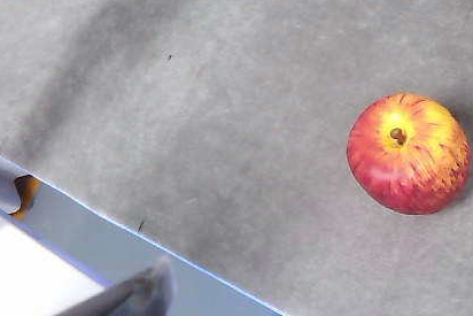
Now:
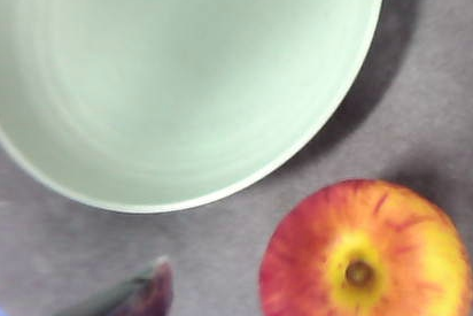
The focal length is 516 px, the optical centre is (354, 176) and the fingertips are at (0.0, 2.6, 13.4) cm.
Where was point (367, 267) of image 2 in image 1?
[402, 130]
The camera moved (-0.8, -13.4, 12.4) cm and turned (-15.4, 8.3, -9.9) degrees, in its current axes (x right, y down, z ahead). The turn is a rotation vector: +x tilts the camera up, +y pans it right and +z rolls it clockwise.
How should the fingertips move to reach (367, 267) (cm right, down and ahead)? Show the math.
In image 1: (402, 130)
Lens distortion: small
Corrected for the turn = (402, 130) rotated by (15.4, -8.3, 9.9) degrees = (348, -13)
Disparity in y = -13 - 267 = -280 px
Pixels from centre = -13 - 176 = -189 px
Depth = (focal length × move down - pixels from centre × move ahead) / disparity = (516 × (-13.4) - (-189) × 12.4) / (-280) = (-6914.4 - (-2343.6)) / (-280) = -4570.8 / (-280) = 16.3 cm
Right of the camera = (x - centre x) × depth / focal length = (367 - 354) × 16.3 / 516 = 0.4 cm
Down from the camera = (y - centre y) × depth / focal length = (267 - 176) × 16.3 / 516 = 2.9 cm
From the fingertips = (right, down, depth) - fingertips = (0.4, 2.9, 16.3) - (0.0, 2.6, 13.4) = (0.4, 0.3, 2.9) cm
Between the fingers? no
